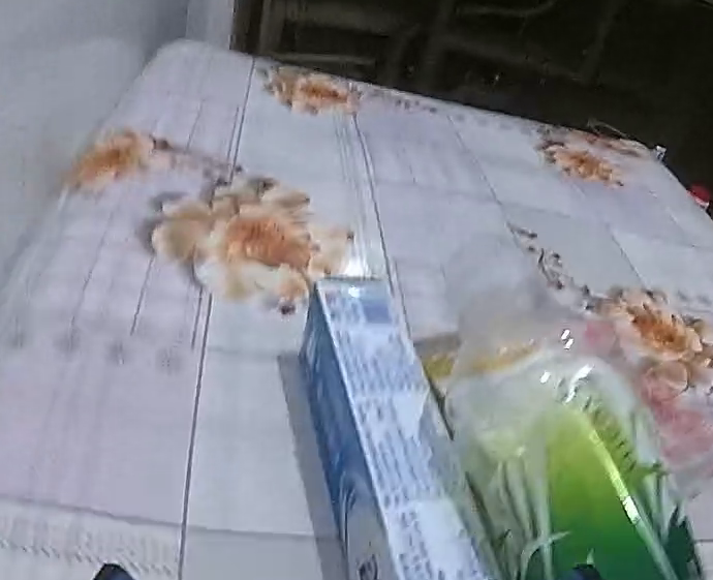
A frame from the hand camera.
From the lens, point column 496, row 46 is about 1.326 m away.
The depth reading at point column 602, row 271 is 0.441 m.
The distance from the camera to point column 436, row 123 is 0.600 m.
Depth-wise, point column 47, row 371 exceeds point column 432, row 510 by 0.062 m.
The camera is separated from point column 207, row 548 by 0.215 m.
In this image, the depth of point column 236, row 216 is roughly 0.390 m.
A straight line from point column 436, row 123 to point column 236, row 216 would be 0.283 m long.
